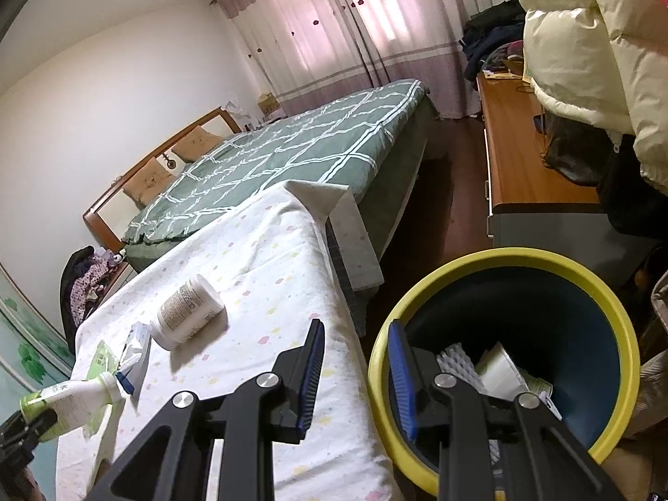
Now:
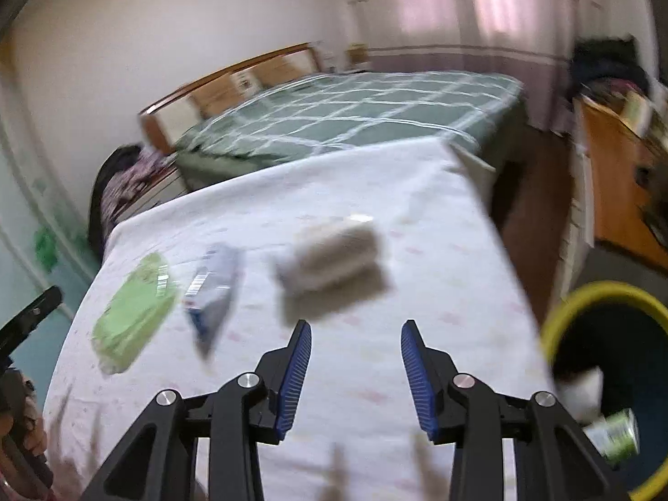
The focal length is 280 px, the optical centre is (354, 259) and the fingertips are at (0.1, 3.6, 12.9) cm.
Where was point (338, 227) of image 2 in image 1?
[178, 294]
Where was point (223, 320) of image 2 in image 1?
[143, 378]
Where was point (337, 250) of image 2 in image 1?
[182, 310]
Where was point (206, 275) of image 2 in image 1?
[127, 348]
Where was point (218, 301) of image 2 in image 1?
[135, 365]
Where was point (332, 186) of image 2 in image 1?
[204, 257]
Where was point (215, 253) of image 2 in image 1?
[134, 331]
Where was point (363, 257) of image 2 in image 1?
[203, 309]
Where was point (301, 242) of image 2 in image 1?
[162, 310]
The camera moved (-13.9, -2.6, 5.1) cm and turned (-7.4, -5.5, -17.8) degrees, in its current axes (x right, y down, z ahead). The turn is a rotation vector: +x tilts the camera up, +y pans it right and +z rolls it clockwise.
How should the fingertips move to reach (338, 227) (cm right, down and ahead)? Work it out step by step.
In image 1: (178, 294)
Lens distortion: too large to triangulate
Estimated depth ~ 20.8 cm
Right of the camera = (x - centre x) * depth / focal length = (338 - 354) * 20.8 / 280 = -1.2 cm
Down from the camera = (y - centre y) * depth / focal length = (227 - 259) * 20.8 / 280 = -2.4 cm
Offset = (right, down, depth) - fingertips = (-1.2, -2.4, 20.8) - (0.1, 3.6, 12.9) = (-1.3, -6.0, 7.9) cm
Between the fingers? no
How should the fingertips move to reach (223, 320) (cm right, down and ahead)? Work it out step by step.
In image 1: (143, 378)
Lens distortion: too large to triangulate
Estimated depth ~ 22.5 cm
Right of the camera ~ -11.7 cm
Down from the camera ~ 5.5 cm
Offset = (right, down, depth) - fingertips = (-11.7, 5.5, 22.5) - (0.1, 3.6, 12.9) = (-11.8, 1.9, 9.6) cm
Between the fingers? no
